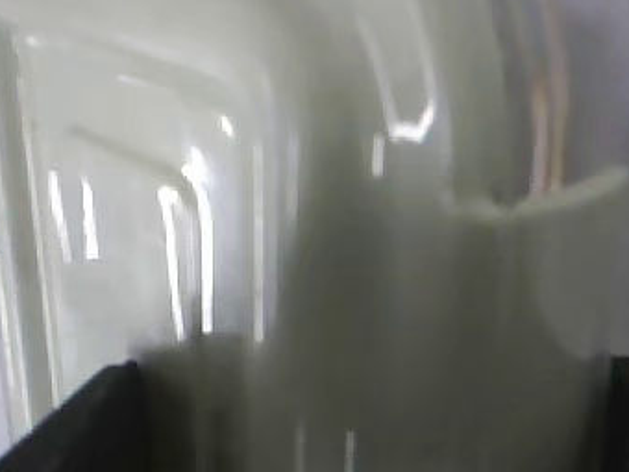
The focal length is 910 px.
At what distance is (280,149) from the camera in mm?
87

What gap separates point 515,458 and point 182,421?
0.041m

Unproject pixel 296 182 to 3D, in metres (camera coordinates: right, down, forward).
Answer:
(-0.002, -0.005, 0.087)

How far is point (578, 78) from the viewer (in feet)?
0.427

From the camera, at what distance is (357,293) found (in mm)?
88

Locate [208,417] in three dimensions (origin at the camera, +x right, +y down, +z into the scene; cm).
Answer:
(-1.2, 2.1, 10.7)

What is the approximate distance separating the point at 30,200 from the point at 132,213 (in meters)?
0.024

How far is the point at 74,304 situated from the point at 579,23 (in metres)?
0.081

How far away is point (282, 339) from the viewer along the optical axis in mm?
94

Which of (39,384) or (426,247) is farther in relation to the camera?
(39,384)

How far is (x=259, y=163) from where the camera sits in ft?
0.293

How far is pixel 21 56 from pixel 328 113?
5.0 cm

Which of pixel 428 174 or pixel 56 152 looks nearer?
pixel 428 174

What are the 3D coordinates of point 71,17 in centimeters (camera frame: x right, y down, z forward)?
(-2.7, -2.5, 10.4)

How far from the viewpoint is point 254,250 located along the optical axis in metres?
0.093

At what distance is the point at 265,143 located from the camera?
88 millimetres

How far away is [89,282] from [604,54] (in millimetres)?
77

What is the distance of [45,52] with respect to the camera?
0.364ft

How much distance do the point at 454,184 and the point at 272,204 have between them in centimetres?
1.8

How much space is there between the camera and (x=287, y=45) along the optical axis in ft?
0.279
